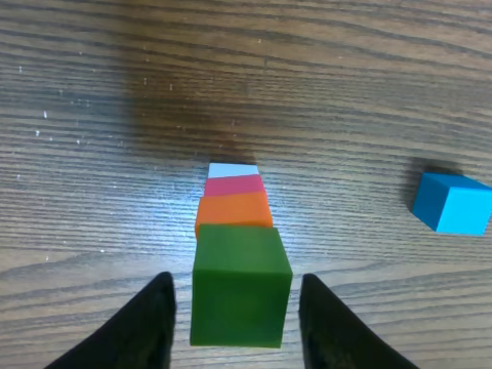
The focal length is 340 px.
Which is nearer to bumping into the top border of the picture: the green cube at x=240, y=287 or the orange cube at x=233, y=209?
the orange cube

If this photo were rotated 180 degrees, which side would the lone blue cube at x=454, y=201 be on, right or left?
left

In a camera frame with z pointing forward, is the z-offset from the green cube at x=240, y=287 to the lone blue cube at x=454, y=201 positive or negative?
positive

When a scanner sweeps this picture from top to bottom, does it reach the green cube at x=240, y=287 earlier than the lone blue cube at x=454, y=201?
no

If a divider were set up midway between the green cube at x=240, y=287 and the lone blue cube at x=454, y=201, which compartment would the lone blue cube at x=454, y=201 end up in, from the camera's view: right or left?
right

